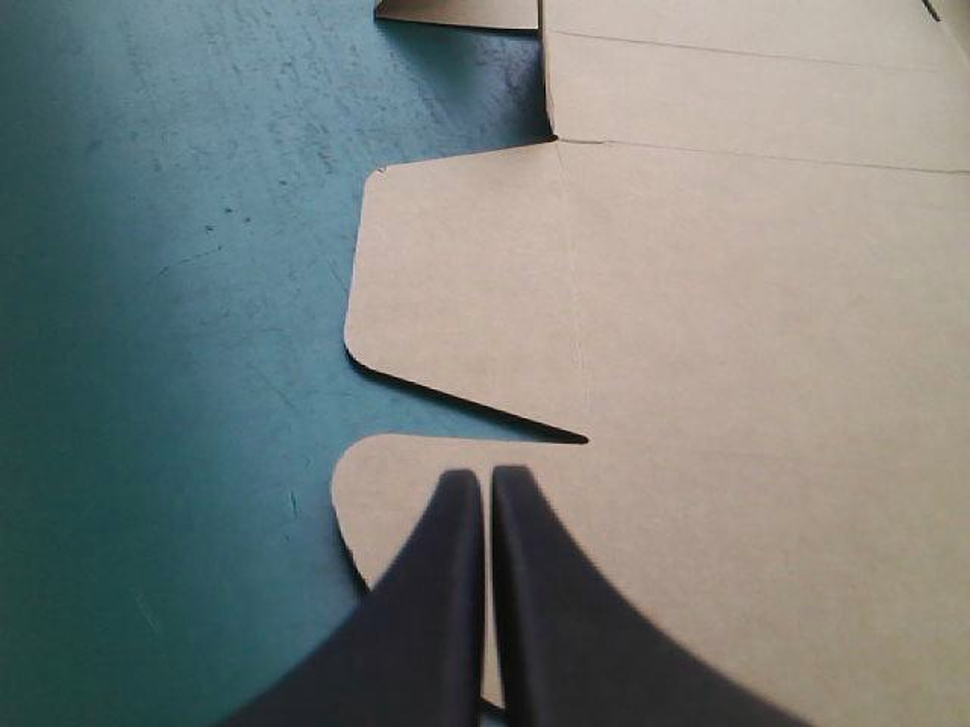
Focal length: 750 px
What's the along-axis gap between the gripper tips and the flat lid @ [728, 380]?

Approximately 18.7 centimeters

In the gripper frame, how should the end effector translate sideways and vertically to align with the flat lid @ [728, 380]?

10.6 centimeters right; 6.2 centimeters down

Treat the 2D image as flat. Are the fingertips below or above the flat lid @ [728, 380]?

Below

